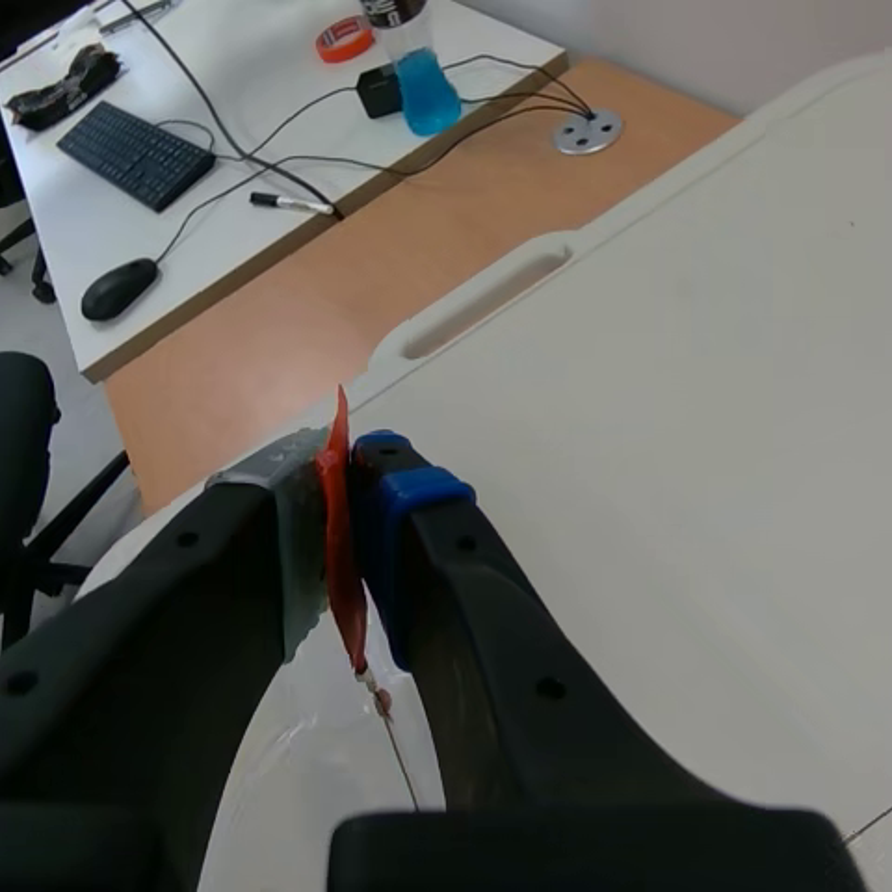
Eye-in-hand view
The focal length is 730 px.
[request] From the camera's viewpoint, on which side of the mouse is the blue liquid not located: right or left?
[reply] left
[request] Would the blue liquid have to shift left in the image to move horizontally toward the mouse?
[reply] yes
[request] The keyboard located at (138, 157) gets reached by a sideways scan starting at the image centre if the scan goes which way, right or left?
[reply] left
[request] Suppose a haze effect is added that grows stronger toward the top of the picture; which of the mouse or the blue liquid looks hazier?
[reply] the blue liquid
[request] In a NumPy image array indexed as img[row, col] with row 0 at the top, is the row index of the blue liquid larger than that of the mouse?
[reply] no
